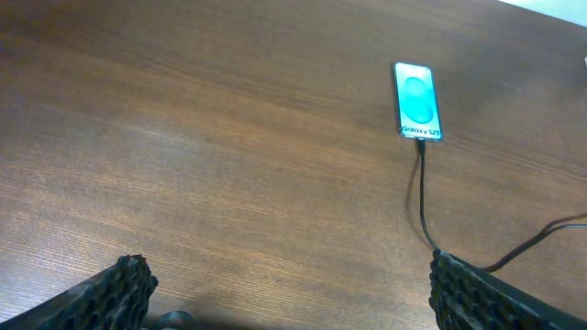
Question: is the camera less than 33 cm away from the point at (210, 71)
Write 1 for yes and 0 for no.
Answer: 0

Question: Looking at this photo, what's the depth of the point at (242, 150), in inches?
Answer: About 16.3 in.

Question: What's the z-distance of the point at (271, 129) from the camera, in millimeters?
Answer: Looks like 435 mm.

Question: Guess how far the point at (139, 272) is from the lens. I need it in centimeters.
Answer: The point at (139, 272) sits about 9.3 cm away.

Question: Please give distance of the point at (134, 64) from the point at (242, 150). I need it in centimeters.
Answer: Looks like 21.0 cm.

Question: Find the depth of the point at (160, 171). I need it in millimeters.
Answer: 383 mm from the camera.

